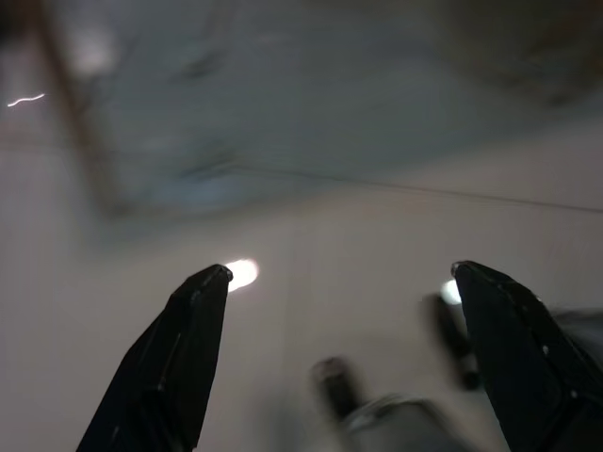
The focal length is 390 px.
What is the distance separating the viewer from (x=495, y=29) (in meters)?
1.002

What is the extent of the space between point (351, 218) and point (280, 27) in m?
0.504

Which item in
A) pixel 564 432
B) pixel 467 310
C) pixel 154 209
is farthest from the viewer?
pixel 154 209

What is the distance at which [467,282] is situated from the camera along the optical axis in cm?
10.6

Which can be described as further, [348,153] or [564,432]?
[348,153]

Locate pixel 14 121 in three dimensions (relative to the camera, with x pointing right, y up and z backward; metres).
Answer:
(-0.635, 0.230, -0.833)

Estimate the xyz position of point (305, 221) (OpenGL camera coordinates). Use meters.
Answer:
(0.004, 0.008, -0.829)

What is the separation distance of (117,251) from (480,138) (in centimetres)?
86.6

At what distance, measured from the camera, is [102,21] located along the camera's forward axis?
878 millimetres

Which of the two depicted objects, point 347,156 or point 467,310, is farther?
point 347,156

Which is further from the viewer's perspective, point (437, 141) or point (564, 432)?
point (437, 141)

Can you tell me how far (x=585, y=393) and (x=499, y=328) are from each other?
23 millimetres

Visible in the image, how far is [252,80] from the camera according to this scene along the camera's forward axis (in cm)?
88.7

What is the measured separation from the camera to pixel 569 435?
0.066m

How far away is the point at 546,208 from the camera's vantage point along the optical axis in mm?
874

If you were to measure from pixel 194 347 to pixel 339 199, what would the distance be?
774mm

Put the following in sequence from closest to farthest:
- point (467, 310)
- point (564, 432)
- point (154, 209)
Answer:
point (564, 432), point (467, 310), point (154, 209)

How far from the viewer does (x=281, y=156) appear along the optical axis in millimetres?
856

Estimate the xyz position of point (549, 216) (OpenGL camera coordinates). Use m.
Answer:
(0.567, 0.022, -0.871)

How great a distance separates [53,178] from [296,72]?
0.594m

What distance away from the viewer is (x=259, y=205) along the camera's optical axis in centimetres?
83.2

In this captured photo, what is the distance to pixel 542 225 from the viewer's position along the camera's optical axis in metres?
0.864

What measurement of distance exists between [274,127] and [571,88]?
778 mm
